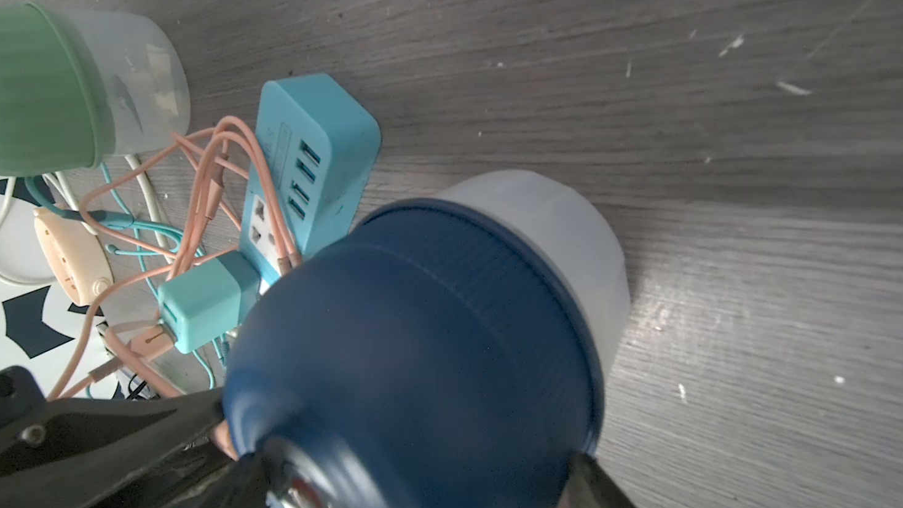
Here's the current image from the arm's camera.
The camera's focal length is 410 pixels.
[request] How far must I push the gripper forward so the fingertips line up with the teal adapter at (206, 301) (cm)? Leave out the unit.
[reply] 11.9
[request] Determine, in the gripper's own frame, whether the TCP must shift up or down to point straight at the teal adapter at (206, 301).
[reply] down
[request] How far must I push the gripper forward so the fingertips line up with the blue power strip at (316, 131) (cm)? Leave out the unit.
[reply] 11.4
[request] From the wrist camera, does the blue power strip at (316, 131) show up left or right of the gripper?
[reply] left
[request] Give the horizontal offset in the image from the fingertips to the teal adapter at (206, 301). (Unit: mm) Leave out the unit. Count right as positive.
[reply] -123
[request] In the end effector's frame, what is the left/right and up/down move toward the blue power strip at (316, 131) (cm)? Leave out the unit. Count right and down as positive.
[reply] (-5.3, -4.7)
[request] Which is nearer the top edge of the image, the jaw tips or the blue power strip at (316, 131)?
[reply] the blue power strip at (316, 131)
